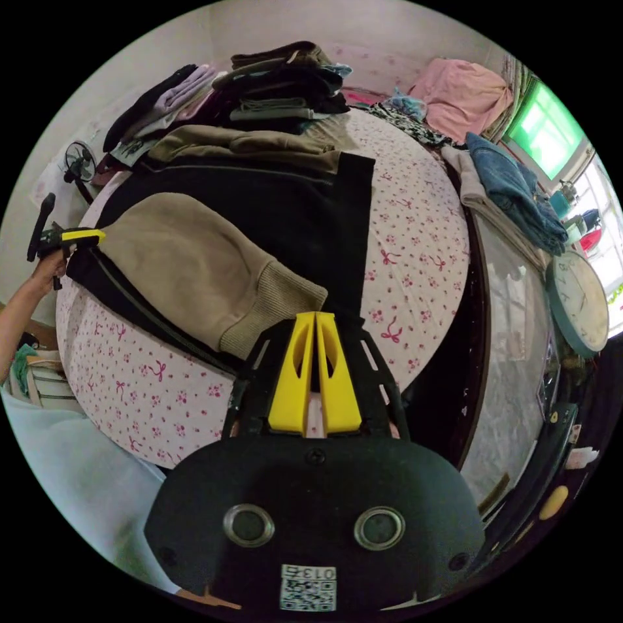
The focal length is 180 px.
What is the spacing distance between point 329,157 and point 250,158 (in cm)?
14.9

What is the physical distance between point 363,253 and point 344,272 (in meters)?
0.041

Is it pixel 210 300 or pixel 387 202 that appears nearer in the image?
pixel 210 300

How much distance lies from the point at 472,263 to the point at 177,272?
17.20 inches

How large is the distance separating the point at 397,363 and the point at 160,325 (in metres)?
0.278

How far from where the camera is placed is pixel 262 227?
0.711ft

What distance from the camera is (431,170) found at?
0.990 feet

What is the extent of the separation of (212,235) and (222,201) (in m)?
0.098

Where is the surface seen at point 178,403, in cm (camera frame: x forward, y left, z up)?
(16.3, 15.6, -10.6)

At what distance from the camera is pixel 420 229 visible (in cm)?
23.9

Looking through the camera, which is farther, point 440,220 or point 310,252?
point 440,220

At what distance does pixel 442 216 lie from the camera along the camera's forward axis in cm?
25.4

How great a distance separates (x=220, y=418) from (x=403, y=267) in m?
0.284

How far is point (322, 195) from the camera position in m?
0.232

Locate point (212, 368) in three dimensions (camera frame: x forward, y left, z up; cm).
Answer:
(17.7, 10.8, -6.2)

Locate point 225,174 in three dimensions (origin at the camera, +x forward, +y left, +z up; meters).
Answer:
(0.257, 0.156, 0.249)

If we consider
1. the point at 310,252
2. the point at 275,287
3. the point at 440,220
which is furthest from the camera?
the point at 440,220

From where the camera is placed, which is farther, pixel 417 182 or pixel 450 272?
pixel 417 182

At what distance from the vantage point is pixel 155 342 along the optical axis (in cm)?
18.0

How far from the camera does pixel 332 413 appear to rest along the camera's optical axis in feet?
0.201

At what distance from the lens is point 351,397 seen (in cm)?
6.6

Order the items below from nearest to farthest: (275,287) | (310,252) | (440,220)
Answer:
(275,287), (310,252), (440,220)

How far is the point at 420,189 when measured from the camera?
271mm
